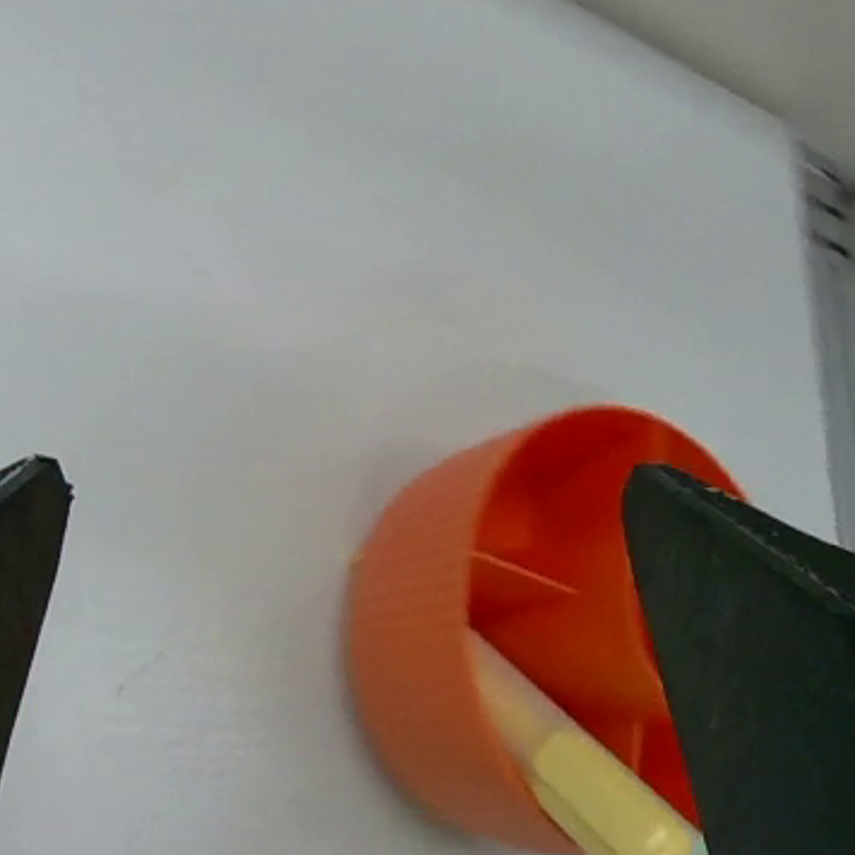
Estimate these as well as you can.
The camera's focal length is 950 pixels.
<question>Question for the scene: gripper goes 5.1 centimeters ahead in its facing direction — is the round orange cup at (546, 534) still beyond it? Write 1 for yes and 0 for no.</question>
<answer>1</answer>
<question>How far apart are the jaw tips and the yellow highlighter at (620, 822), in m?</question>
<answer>0.173 meters.</answer>
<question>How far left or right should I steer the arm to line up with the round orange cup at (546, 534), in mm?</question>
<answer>79 millimeters to the right.</answer>
